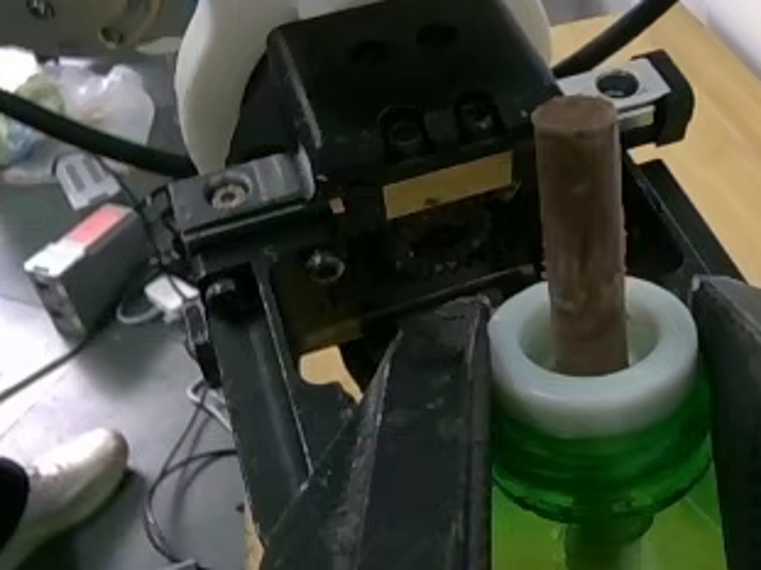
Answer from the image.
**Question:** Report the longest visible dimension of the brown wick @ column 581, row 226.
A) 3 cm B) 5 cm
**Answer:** A

